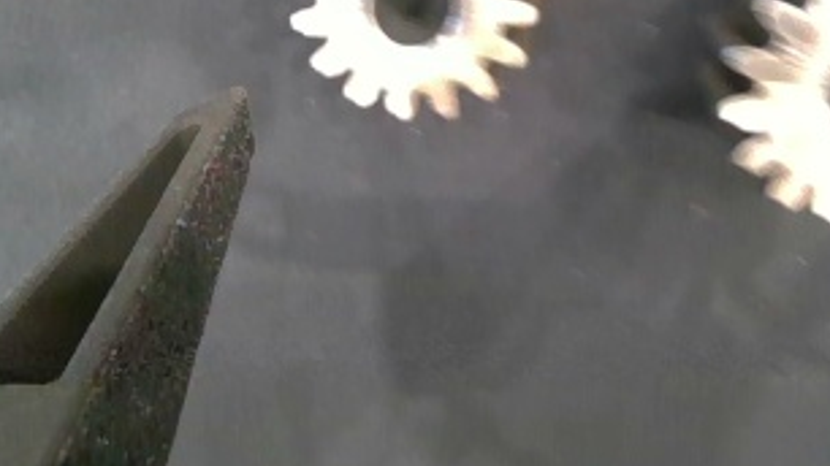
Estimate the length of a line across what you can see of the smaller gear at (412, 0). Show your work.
True span ~ 3.5 cm
Edge pixels: (315, 0), (519, 0)
Span in pixels = 519 - 315 = 204 px
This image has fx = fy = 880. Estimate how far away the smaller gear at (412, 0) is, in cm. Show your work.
Distance = focal length * true span / span in pixels = 880 * 3.5 / 204 = 15.1 cm
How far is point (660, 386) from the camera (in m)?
0.212
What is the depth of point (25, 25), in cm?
18.1
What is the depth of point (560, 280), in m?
0.201
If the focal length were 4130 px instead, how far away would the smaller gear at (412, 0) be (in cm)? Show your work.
Distance = focal length * true span / span in pixels = 4130 * 3.5 / 204 = 70.9 cm
